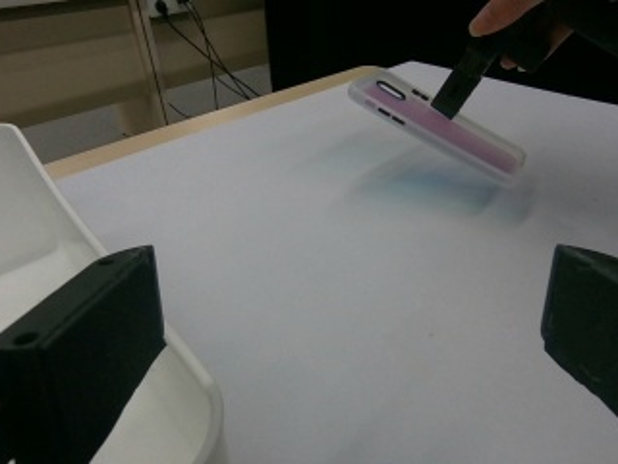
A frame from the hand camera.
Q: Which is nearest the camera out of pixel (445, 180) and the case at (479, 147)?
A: the case at (479, 147)
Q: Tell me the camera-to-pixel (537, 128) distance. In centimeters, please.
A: 47.3 centimetres
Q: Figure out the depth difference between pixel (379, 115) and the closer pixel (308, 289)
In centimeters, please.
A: 5.4 centimetres
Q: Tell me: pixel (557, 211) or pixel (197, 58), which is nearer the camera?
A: pixel (557, 211)
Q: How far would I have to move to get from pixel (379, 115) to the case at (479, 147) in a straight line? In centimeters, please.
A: 8.5 centimetres
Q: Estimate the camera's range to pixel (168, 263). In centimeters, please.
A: 29.4 centimetres
